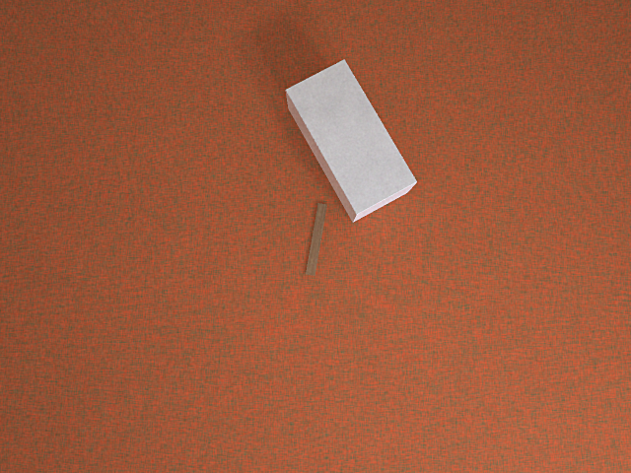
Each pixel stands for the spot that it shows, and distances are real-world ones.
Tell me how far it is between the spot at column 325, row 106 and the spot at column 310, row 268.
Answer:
23.4 centimetres
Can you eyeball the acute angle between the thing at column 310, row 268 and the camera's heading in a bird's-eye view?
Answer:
11°
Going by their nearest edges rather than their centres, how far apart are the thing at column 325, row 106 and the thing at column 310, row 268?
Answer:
2.1 centimetres
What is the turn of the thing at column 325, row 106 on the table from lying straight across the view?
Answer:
61°
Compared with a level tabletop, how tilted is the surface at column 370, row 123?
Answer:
0°
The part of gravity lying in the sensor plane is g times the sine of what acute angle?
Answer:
8°
